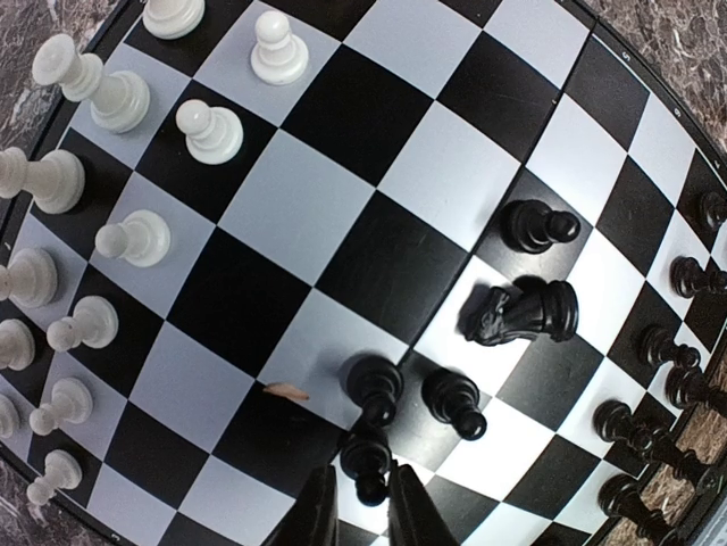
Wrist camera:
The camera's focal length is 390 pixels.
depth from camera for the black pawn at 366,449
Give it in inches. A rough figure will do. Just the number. 4
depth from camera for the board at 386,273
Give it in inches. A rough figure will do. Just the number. 4
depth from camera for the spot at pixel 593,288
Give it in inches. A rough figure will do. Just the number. 4
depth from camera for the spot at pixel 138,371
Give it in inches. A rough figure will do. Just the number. 4
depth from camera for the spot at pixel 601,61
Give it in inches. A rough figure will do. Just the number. 4
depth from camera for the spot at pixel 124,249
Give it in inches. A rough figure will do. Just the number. 3
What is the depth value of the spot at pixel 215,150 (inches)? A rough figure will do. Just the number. 4
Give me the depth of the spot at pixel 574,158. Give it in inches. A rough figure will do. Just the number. 4
